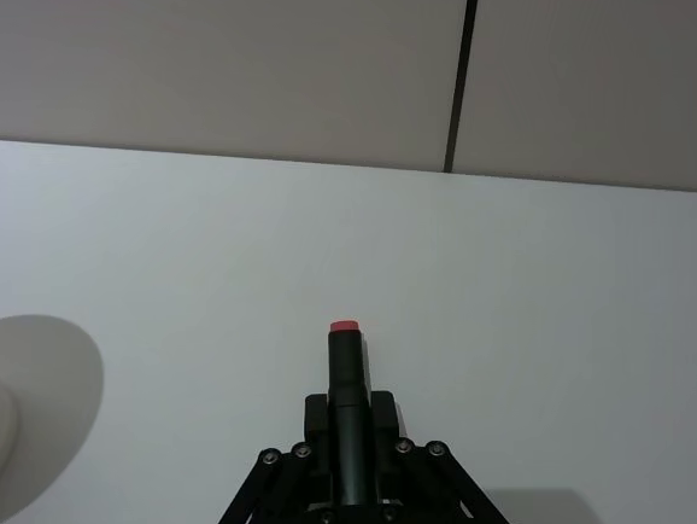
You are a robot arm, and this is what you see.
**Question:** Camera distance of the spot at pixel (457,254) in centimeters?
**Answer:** 23.6 centimeters.

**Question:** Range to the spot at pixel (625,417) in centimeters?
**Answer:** 19.1 centimeters.

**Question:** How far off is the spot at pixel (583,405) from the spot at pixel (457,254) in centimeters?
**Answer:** 8.6 centimeters.

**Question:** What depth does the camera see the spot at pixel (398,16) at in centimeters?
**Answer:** 21.5 centimeters.

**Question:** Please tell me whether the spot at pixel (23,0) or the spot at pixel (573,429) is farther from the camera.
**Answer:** The spot at pixel (23,0).

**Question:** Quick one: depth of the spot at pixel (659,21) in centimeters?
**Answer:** 19.9 centimeters.

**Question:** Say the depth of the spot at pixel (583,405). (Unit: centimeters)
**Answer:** 19.4 centimeters.

